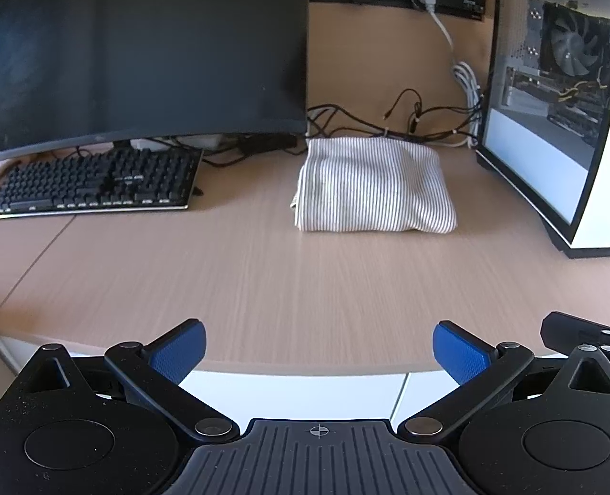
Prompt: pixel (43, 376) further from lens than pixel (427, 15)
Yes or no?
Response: No.

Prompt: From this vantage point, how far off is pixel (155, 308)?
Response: About 327 mm.

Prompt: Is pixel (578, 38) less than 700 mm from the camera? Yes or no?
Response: Yes.

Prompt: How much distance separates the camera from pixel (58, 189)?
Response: About 469 mm.

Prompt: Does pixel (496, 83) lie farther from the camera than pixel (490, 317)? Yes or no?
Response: Yes.

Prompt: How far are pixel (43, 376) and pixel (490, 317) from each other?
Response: About 358 mm.

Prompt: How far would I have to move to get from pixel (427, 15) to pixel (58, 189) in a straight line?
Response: About 747 mm.

